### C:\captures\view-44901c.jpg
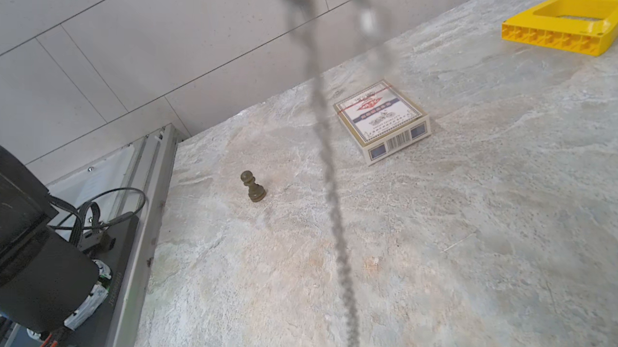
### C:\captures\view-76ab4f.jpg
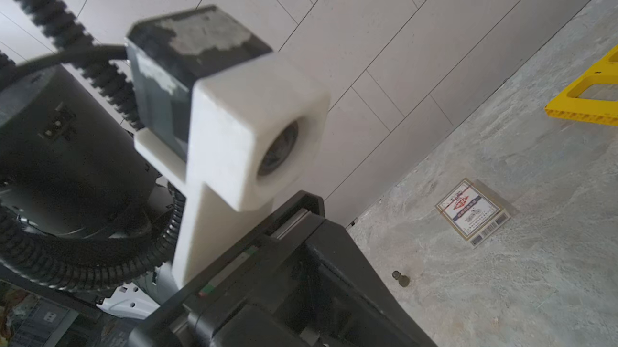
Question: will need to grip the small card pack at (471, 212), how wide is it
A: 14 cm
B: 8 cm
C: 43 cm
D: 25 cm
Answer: B

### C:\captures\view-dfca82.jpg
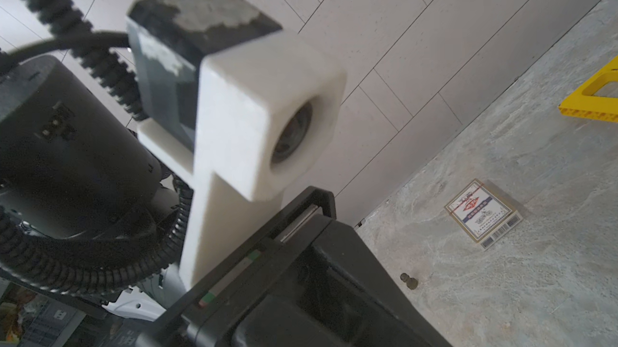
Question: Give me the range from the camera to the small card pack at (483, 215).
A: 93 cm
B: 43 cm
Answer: B

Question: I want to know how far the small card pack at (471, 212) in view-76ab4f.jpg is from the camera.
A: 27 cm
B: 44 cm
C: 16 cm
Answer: B

